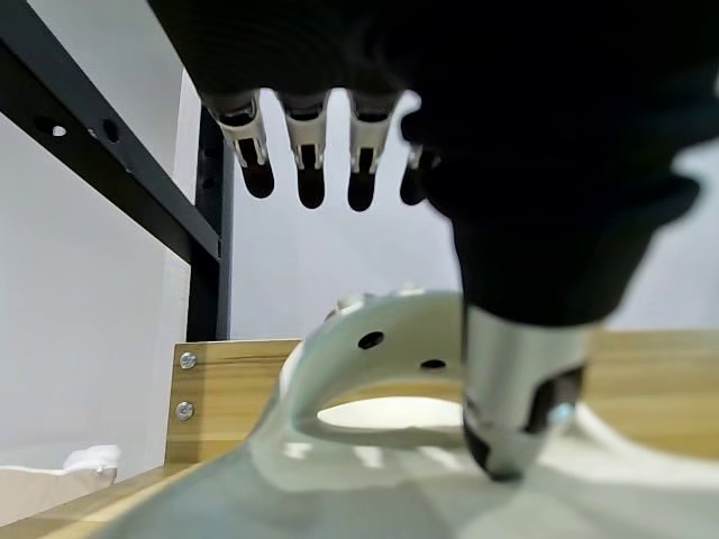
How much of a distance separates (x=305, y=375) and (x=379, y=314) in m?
0.037

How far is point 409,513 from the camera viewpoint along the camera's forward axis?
0.073 m

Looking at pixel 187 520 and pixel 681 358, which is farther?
pixel 681 358

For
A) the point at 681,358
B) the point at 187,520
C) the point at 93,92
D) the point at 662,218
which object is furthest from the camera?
the point at 681,358

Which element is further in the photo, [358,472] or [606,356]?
[606,356]

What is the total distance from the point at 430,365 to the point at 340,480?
0.182 ft

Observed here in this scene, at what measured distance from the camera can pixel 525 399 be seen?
64mm

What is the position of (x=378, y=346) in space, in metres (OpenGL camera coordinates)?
(0.003, -0.020, -0.124)

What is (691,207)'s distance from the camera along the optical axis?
0.064m

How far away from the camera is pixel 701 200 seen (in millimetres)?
279

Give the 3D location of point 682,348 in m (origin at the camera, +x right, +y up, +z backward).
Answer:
(0.147, -0.027, -0.163)

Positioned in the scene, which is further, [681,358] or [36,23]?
[681,358]

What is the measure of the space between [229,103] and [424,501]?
0.108 m

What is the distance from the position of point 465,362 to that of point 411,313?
63mm

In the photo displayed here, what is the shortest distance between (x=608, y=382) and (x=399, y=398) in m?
0.101

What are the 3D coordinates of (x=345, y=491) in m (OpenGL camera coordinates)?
(-0.006, -0.048, -0.084)

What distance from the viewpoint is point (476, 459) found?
0.082 m

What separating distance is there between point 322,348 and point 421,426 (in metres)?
0.042

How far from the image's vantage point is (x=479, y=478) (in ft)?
0.286

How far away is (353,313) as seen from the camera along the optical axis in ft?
0.483

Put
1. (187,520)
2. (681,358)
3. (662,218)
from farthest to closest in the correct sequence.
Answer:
1. (681,358)
2. (187,520)
3. (662,218)

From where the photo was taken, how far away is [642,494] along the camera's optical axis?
0.082m

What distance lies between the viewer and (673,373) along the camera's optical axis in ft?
0.525
